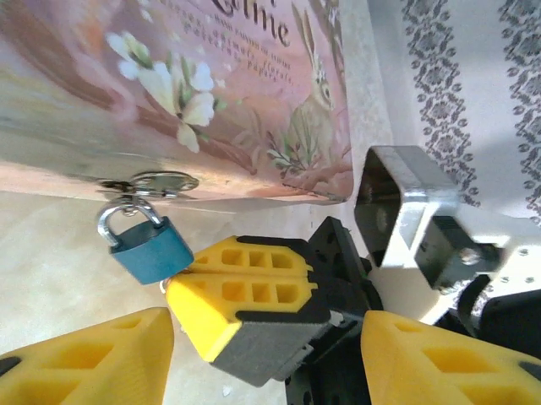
> Which way should the silver shackle near [124, 202] slide to reach the farther side edge of the photo, left or right?
(A) right
(B) left
(A)
> Of left or right, which half of the picture lacks the silver shackle near [124, 202]?
(A) left
(B) right
(B)
